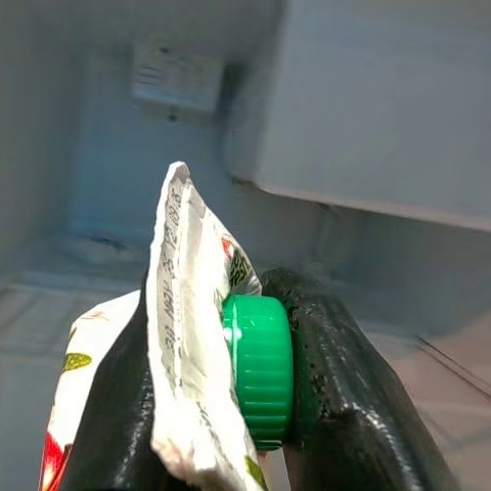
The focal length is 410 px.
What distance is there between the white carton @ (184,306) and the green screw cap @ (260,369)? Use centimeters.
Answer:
Roughly 1.6 cm in a straight line.
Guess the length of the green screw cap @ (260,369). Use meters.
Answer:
Roughly 0.027 m at its longest.
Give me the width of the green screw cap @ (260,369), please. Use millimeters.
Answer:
10 mm or so.
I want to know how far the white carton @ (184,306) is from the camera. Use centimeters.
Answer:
Around 6.9 cm.
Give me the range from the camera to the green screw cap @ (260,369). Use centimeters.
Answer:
It's 6.8 cm away.
